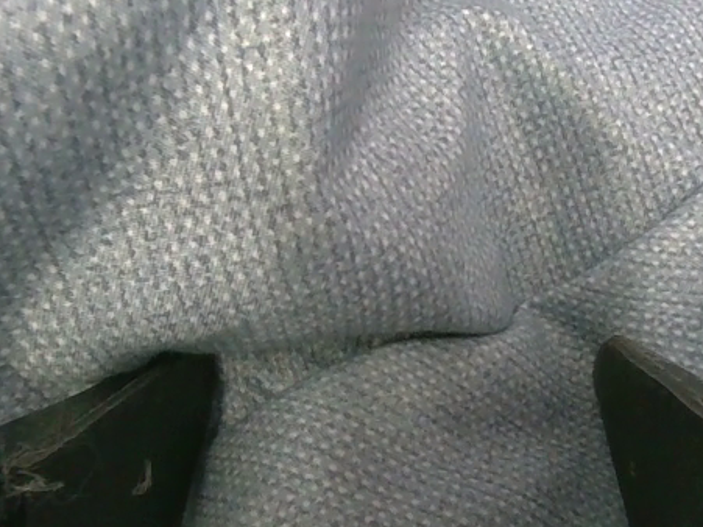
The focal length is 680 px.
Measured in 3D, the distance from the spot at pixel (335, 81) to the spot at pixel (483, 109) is 0.052m.
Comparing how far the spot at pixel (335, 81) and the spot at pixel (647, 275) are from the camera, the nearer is the spot at pixel (335, 81).
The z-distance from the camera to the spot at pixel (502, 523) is 0.119m.
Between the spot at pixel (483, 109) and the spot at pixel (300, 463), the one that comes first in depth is the spot at pixel (300, 463).
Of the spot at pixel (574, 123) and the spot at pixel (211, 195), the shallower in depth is the spot at pixel (211, 195).
